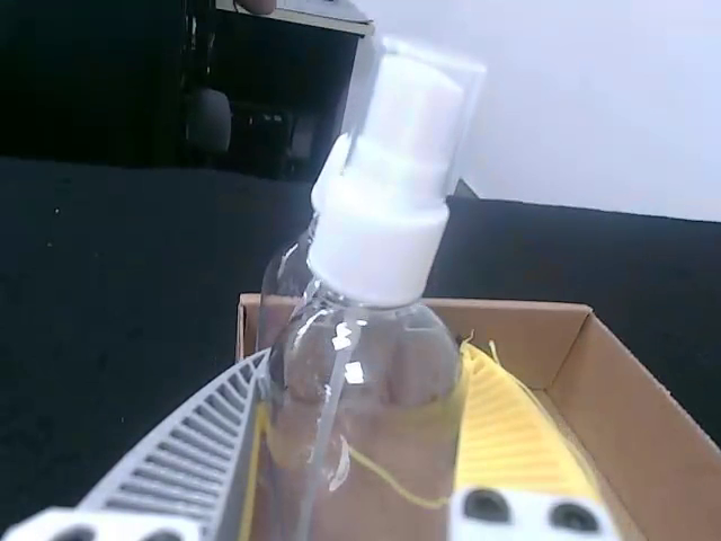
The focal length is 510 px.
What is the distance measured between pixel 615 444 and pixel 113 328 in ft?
0.734

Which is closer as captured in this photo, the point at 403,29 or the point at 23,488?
the point at 23,488

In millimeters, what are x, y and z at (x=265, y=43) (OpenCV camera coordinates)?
(-235, -634, 1484)

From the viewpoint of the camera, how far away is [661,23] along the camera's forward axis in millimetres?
793

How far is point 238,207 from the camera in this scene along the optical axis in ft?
1.189

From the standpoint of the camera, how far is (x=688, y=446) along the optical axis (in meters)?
0.179

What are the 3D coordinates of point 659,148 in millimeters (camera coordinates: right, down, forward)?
(485, -178, 798)

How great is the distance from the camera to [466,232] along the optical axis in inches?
15.69

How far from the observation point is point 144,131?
0.677 m

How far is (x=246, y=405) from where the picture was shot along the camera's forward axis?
0.100 metres

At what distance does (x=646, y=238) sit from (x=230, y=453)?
1.549 ft

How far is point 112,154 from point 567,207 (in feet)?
1.799

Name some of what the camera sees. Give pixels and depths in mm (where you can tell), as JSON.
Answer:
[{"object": "clear bottle", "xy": [361, 407]}, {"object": "cardboard box", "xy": [563, 373], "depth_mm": 238}]

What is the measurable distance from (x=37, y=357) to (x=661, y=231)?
50.4 cm

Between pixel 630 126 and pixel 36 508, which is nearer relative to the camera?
pixel 36 508

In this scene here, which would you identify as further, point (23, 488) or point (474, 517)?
point (23, 488)

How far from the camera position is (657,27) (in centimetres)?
80.0

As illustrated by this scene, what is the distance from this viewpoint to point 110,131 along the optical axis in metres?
0.650
